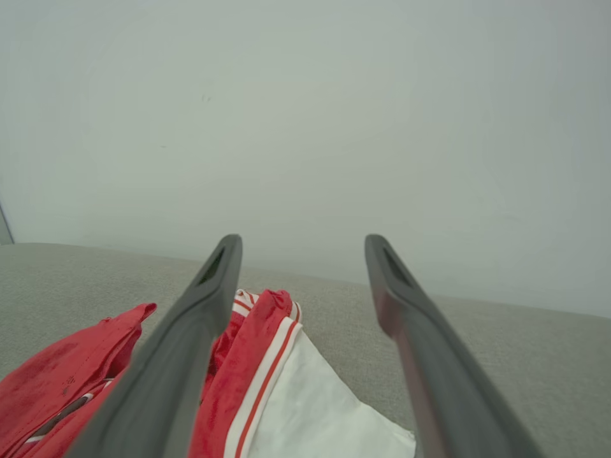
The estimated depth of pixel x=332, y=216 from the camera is 589 millimetres.
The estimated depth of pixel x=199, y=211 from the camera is 648 millimetres.
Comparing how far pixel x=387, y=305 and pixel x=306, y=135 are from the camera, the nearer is pixel x=387, y=305.
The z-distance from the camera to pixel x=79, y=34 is 570 millimetres.
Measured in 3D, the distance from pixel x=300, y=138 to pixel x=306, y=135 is 13 millimetres.
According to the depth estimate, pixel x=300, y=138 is 551 millimetres from the camera.
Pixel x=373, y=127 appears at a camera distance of 519 millimetres.
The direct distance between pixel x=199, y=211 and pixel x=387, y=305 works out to 618 millimetres.
